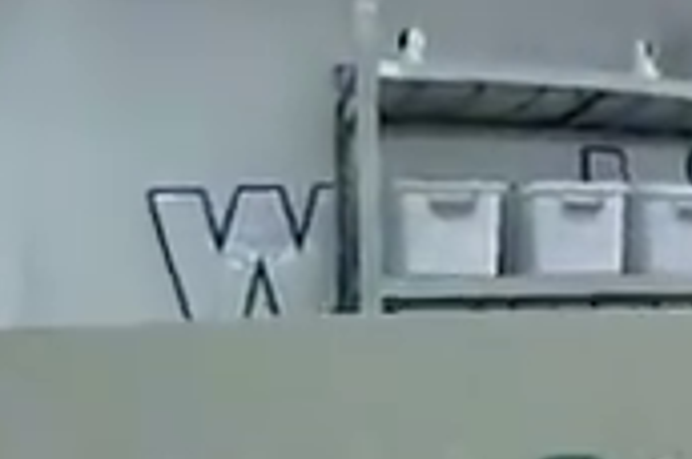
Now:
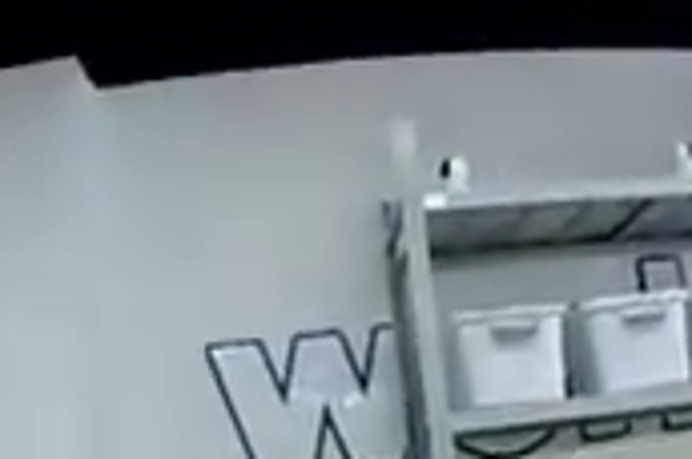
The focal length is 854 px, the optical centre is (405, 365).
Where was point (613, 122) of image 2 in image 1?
[576, 14]
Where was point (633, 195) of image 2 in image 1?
[588, 86]
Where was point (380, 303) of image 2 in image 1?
[324, 164]
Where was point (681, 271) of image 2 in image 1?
[625, 166]
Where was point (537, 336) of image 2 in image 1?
[475, 211]
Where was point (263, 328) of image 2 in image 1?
[207, 177]
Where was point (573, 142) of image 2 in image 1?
[533, 28]
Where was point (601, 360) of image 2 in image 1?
[536, 242]
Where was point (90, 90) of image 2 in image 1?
out of view
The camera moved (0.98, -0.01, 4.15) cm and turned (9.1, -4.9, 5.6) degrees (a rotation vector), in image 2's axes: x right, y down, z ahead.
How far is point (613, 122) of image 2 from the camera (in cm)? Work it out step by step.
In image 1: (576, 14)
Lens distortion: too large to triangulate
Depth by eye ≈ 287.6 cm
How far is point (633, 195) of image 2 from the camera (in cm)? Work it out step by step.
In image 1: (588, 86)
Lens distortion: too large to triangulate
Depth by eye ≈ 231.4 cm
